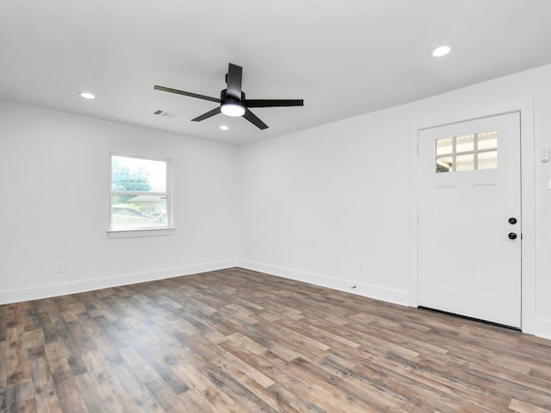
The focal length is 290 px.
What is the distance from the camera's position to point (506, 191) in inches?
115

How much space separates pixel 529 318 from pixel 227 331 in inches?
116

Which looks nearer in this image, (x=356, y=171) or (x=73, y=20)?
(x=73, y=20)

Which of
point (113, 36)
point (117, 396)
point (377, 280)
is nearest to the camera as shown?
point (117, 396)

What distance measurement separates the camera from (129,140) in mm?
4905

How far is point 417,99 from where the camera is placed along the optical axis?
3538 millimetres

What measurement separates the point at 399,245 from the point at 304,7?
9.54ft

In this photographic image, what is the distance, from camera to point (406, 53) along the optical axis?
252cm

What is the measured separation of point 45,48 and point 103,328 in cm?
264

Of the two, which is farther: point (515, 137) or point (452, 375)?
point (515, 137)

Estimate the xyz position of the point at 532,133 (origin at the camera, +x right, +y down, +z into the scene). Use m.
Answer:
(2.51, -0.71, 2.76)

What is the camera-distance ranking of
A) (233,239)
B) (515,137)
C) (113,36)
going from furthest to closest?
(233,239), (515,137), (113,36)

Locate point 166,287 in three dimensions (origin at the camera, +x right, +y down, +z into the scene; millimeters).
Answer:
(-1678, 1257, 4614)

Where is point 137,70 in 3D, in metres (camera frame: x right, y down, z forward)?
(-1.34, -1.34, 2.94)

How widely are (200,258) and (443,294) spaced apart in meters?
4.17

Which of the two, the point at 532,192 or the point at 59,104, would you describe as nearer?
the point at 532,192

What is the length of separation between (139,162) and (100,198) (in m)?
0.88

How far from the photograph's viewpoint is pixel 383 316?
10.7 feet

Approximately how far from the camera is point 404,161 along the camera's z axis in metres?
3.70

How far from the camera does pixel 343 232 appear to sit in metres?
4.38

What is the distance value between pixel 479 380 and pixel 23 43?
438 centimetres

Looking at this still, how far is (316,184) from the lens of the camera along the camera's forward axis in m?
4.80

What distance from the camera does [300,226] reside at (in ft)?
16.6
